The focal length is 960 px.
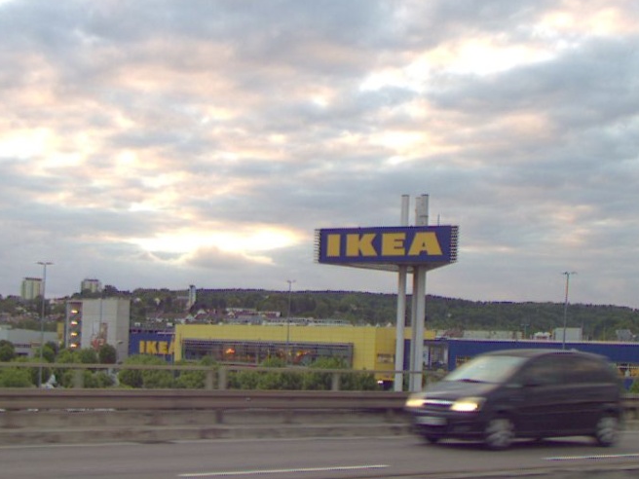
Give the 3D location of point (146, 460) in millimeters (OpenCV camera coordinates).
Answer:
(-2247, 2757, 12077)

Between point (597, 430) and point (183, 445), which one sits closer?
point (183, 445)

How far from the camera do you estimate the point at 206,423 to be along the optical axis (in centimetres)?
1637

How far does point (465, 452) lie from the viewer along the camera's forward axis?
14.7 m

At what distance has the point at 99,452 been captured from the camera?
12924mm

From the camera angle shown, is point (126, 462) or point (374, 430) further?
point (374, 430)

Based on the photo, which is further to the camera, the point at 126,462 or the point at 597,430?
the point at 597,430

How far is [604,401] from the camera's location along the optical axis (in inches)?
651

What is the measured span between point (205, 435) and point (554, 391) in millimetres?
5794

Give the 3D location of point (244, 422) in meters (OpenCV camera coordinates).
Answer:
(-1.35, 3.12, 16.81)

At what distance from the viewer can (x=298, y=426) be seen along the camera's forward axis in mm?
16736

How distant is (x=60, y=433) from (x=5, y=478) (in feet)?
14.5

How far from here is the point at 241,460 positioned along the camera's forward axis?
12209 millimetres

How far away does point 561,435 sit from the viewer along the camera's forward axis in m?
16.5

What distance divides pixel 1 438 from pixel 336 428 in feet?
20.2

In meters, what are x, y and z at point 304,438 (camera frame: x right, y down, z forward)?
(-0.27, 3.24, 16.00)

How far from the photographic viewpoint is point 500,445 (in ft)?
52.8

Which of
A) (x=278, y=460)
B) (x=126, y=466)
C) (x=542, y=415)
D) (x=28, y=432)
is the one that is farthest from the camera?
(x=542, y=415)

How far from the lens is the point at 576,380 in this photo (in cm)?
1647

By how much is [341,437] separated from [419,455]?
9.81 feet

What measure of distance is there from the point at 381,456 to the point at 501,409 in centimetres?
303

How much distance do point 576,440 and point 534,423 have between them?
2.12 metres

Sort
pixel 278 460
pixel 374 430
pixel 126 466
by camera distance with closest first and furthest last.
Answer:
1. pixel 126 466
2. pixel 278 460
3. pixel 374 430
